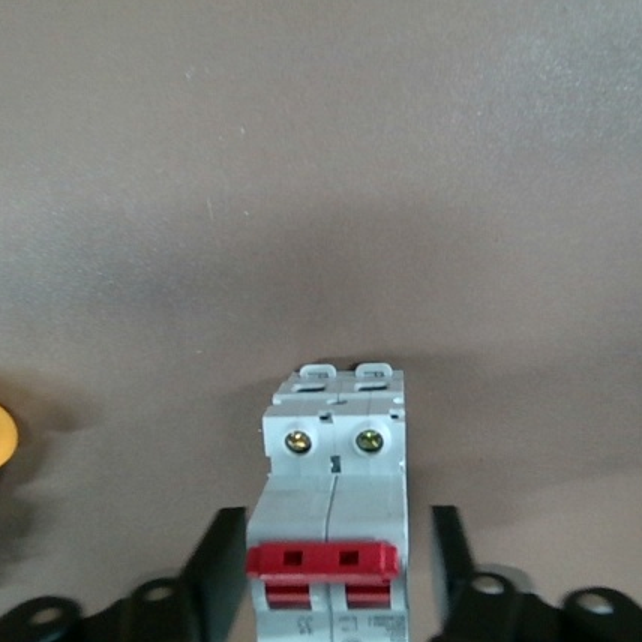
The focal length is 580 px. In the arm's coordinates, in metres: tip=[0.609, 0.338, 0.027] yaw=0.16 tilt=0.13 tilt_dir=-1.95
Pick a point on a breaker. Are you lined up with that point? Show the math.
Breaker: at (335, 515)
Where the gripper would land: (337, 534)
Error right in the image ≈ 0.003 m
Error up in the image ≈ 0.024 m
Image right, in the arm's axes = (cos(yaw), sin(yaw)) = (cos(0.16), sin(0.16)) = (0.987, 0.159)
Image up, in the arm's axes = (-sin(yaw), cos(yaw)) = (-0.159, 0.987)
Move = error right × image right + error up × image up = 0.003 × (0.987, 0.159) + 0.024 × (-0.159, 0.987) = (-0.001, 0.024) m
Goal = tip + move = (0.609, 0.338) + (-0.001, 0.024) = (0.608, 0.362) m
Distance to move = √((-0.001)² + 0.024²) = 0.024 m
Lined up (within 0.02 m)? 0.024 ≥ 0.02, so no
